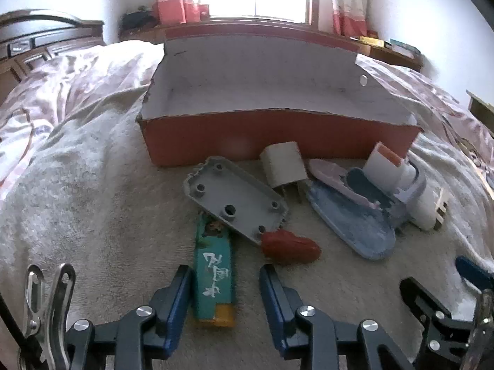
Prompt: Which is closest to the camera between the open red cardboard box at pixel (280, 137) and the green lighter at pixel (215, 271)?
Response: Looks like the green lighter.

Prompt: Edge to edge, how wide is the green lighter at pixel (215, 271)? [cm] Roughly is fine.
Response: About 2 centimeters, judging by the image.

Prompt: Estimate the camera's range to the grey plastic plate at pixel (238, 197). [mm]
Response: Approximately 141 millimeters.

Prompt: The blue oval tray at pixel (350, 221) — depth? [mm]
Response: 132 millimeters.

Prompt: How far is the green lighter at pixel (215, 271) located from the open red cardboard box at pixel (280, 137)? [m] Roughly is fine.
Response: 0.11 meters

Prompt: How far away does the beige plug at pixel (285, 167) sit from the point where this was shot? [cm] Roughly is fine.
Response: 14 centimeters.

